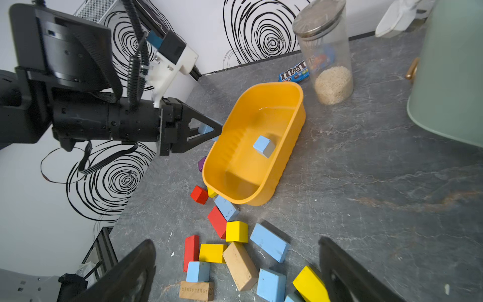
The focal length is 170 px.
planar fingertip move to the blue cube seen at column 198, row 267	7.0 cm left, then 22.8 cm down.
the blue block seen at column 267, row 240 camera depth	27.4 cm.
depth reading for the yellow tray seen at column 242, row 175	37.9 cm.
the blue block seen at column 267, row 240 left-right relation to gripper	Right.
the yellow tray seen at column 242, row 175 offset from gripper (L/R)	1.1 cm right.
the blue cube seen at column 198, row 267 forward offset from the jaw tips along the tool axis	12.2 cm.
